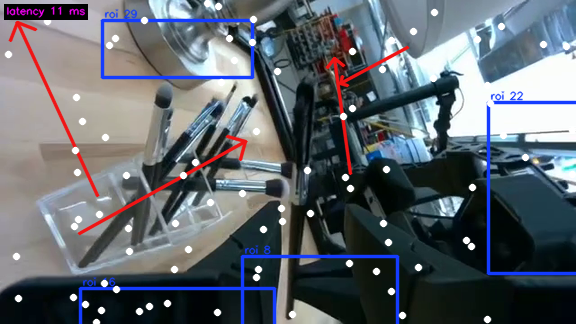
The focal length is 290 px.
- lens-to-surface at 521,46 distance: 332.7 centimeters
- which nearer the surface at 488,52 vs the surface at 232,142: the surface at 232,142
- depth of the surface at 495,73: 369.5 centimeters
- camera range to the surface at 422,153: 99.4 centimeters
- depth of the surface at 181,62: 33.6 centimeters
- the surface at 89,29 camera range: 25.3 centimeters
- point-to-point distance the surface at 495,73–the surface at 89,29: 456.4 centimeters
